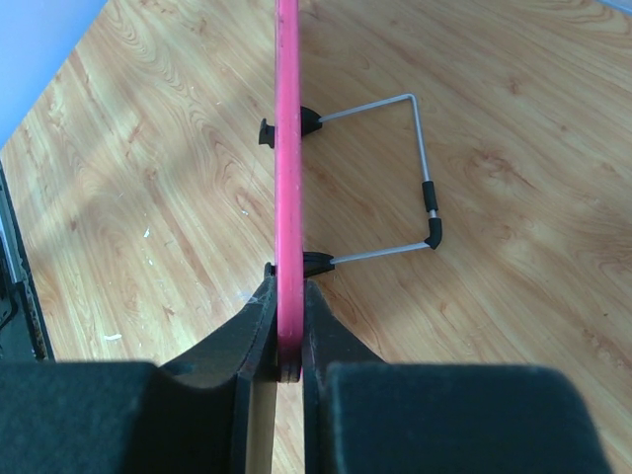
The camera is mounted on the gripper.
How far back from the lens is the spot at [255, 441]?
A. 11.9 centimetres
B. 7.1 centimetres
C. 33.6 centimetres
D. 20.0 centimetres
B
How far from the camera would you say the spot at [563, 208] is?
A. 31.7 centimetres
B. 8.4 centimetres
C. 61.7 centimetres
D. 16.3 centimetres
A
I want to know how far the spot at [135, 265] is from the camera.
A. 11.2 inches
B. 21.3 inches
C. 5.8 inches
B
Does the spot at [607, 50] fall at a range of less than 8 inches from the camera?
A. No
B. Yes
A
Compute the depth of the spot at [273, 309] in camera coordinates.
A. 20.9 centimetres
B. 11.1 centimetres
B
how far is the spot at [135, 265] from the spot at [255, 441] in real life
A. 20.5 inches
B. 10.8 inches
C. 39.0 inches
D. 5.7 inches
A
